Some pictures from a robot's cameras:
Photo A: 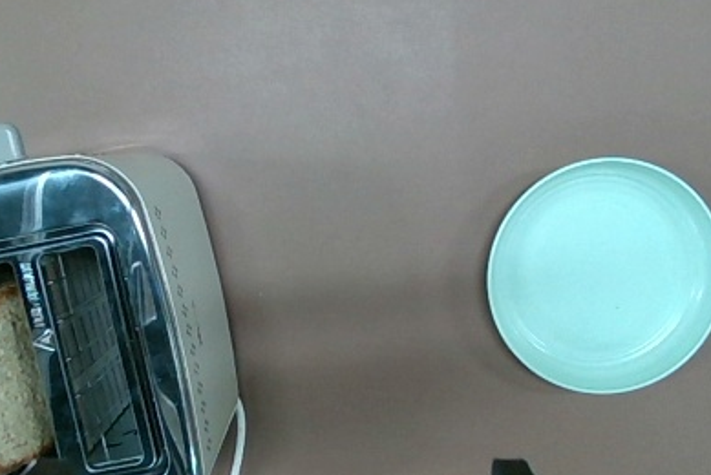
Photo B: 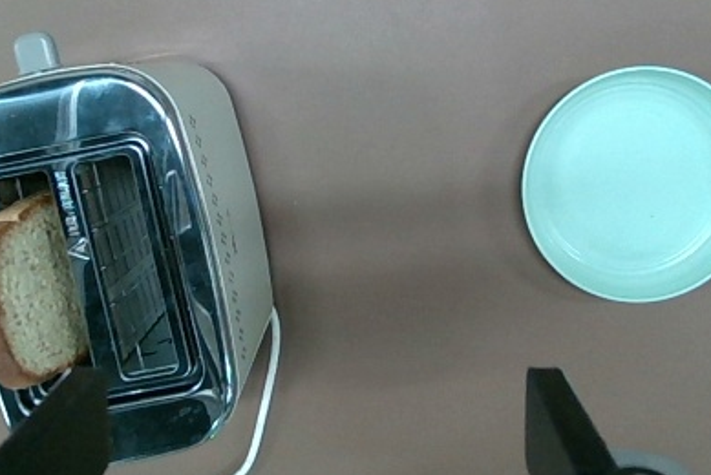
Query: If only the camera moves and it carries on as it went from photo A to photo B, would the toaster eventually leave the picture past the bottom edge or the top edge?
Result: The top edge.
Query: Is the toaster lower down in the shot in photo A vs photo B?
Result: Yes.
